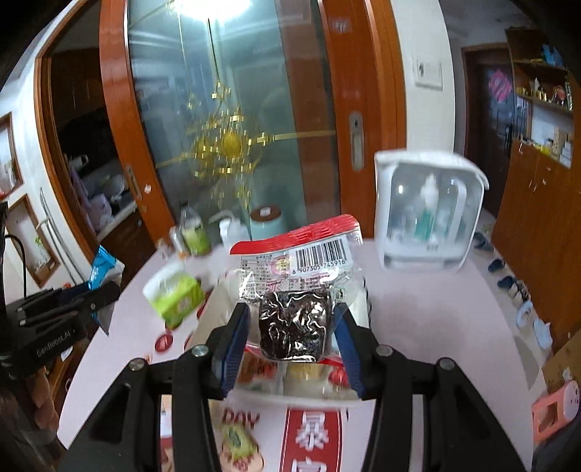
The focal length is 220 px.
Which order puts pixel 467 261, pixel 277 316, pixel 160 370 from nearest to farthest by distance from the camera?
1. pixel 160 370
2. pixel 277 316
3. pixel 467 261

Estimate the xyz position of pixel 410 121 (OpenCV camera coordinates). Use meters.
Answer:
(0.309, -0.335, 0.445)

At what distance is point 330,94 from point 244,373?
0.65m

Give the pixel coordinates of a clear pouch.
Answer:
[296,289]

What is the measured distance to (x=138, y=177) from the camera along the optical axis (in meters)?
0.66

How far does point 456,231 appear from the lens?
1.355ft

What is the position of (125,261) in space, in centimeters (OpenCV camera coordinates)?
(-120.2, 8.4, 128.3)

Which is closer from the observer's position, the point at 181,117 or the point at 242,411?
the point at 242,411

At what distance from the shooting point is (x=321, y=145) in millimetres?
562

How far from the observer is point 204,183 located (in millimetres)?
675

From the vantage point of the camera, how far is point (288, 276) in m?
0.13

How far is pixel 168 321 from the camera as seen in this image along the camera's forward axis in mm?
468

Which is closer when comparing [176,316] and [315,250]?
[315,250]

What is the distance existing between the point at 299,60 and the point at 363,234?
55.8 centimetres

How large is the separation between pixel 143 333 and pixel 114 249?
112.0 centimetres

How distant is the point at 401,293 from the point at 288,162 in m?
0.47

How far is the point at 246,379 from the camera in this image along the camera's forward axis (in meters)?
0.32

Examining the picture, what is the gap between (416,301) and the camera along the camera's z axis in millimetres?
457
